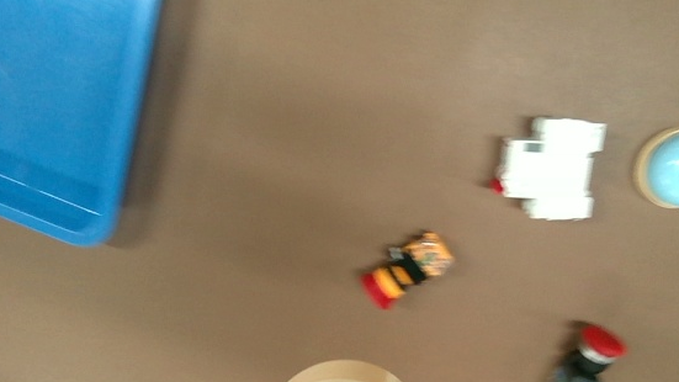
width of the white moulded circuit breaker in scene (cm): 6.8
